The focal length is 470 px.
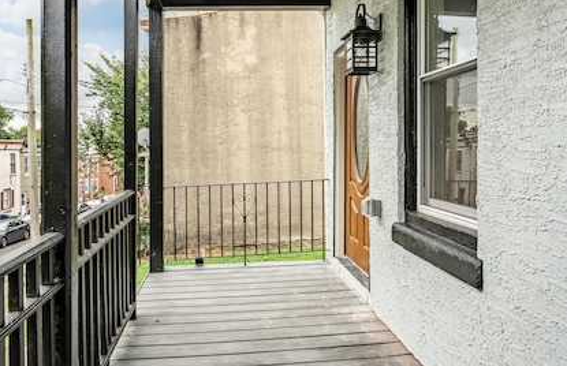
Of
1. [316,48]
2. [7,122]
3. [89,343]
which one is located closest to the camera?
[7,122]

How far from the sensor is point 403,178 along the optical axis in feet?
8.74

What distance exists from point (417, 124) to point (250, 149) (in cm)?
497

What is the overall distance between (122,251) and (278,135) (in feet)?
15.9

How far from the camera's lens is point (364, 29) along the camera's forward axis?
2949 millimetres

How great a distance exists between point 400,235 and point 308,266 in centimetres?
182

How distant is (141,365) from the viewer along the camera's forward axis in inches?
97.4

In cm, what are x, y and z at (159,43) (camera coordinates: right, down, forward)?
(-111, -125, 403)

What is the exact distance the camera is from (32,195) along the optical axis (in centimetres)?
159

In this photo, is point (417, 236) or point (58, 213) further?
point (417, 236)

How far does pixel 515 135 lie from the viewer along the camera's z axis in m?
1.64

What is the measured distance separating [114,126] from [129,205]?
4.68 meters

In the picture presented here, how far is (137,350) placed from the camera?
2.65 meters

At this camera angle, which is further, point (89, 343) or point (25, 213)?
point (89, 343)

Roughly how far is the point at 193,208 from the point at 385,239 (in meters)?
4.90

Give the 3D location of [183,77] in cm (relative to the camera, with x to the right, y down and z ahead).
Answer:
(-158, -167, 722)

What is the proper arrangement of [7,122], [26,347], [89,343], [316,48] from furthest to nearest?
[316,48]
[89,343]
[7,122]
[26,347]

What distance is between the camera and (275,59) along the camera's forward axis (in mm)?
7297

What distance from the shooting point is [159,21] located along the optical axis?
159 inches

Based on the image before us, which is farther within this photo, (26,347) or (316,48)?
(316,48)

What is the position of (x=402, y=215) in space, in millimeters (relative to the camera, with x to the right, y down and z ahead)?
(668, 176, 2710)

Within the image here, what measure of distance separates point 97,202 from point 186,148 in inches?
195

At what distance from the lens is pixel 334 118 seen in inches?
166
